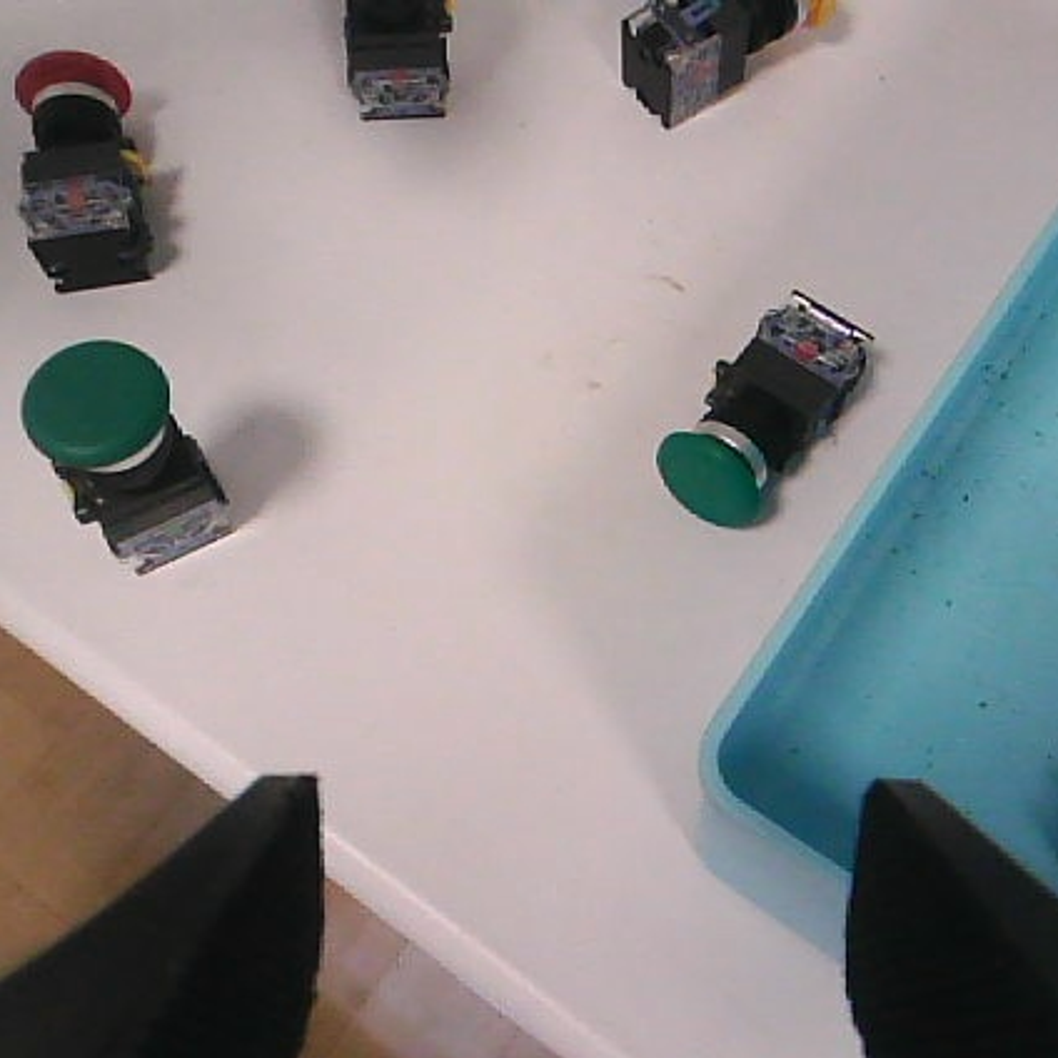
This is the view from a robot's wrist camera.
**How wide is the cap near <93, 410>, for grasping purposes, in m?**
0.037 metres

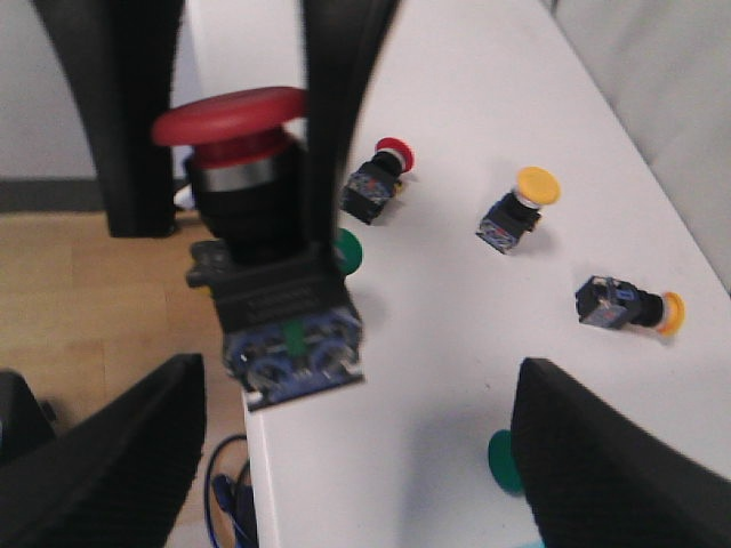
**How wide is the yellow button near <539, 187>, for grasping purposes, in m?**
0.036 metres

